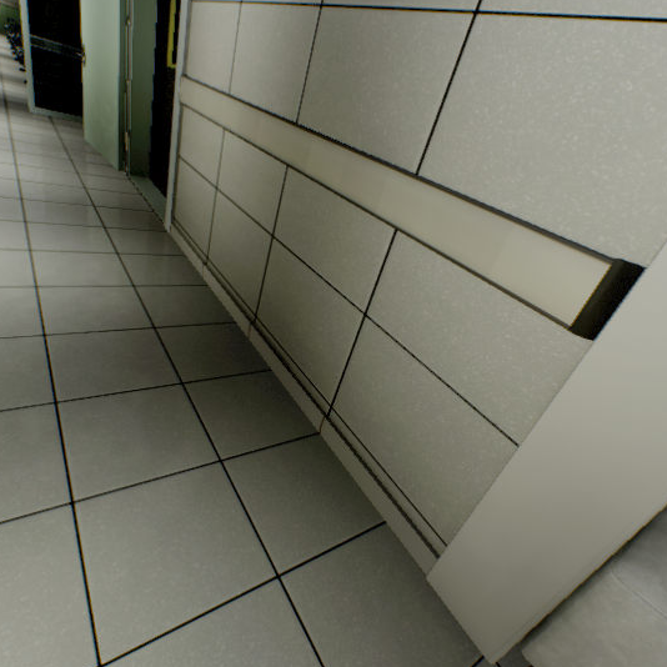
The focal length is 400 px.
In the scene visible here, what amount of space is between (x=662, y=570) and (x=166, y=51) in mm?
5545

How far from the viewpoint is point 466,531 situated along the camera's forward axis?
1.25 meters

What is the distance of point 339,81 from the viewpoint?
1.61 m

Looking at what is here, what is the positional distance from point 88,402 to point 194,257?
1626mm

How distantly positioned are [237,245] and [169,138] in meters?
3.19

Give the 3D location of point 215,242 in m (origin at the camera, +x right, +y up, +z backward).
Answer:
(-0.80, 0.61, -2.73)

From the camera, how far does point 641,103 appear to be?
86 centimetres

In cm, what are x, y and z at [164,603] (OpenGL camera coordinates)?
(-48, -77, -111)

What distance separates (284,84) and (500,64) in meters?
1.16

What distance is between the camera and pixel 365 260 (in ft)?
5.13

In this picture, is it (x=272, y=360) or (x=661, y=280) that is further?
(x=272, y=360)

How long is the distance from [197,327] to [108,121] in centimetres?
364

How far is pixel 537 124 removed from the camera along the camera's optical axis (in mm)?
1023

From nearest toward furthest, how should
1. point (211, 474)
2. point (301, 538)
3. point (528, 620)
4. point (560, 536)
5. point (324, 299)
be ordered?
point (560, 536), point (528, 620), point (301, 538), point (211, 474), point (324, 299)

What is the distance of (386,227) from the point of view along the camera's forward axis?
1.46 meters

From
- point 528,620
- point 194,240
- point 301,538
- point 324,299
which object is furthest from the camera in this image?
point 194,240

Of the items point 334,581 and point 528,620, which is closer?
point 528,620

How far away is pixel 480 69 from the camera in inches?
44.6

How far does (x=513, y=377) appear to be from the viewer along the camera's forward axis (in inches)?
44.1

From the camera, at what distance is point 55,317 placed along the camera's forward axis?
206cm

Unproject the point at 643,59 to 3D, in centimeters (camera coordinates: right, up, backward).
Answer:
(65, 57, -85)

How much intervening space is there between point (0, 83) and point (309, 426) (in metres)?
9.33
